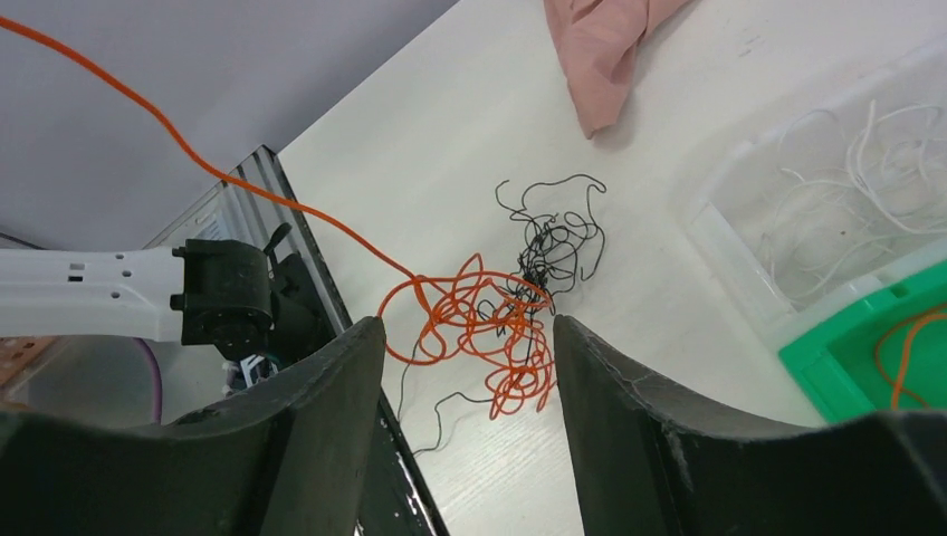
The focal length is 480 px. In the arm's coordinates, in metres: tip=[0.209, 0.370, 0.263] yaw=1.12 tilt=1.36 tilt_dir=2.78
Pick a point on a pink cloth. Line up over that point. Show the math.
Pink cloth: pixel (600, 28)
Where the gripper would land: (601, 430)
Offset right in the image ≈ 0.049 m
Offset up in the image ≈ 0.350 m
Image right, in the arm's axes = (cos(yaw), sin(yaw)) = (cos(1.12), sin(1.12)) = (0.436, 0.900)
Image up, in the arm's axes = (-sin(yaw), cos(yaw)) = (-0.900, 0.436)
Move = offset right × image right + offset up × image up = 0.049 × (0.436, 0.900) + 0.350 × (-0.900, 0.436) = (-0.294, 0.197) m
Target = tip + move = (0.209, 0.370) + (-0.294, 0.197) = (-0.085, 0.567) m
Distance to move = √((-0.294)² + 0.197²) = 0.354 m
Lined up before moving (within 0.02 m)? 0.354 ≥ 0.02, so no
